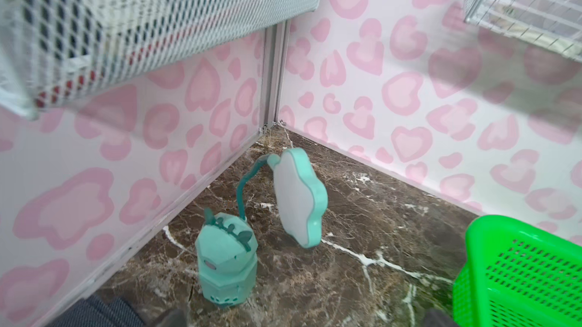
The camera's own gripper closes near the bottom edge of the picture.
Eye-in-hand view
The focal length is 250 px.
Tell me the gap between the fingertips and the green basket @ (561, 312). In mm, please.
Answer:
406
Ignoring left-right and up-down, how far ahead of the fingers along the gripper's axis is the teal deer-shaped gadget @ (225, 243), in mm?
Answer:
113
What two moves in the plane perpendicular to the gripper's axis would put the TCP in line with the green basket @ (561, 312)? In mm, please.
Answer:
right by 326, down by 192
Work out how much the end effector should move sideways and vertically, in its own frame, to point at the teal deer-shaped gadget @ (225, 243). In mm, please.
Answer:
left by 70, down by 60
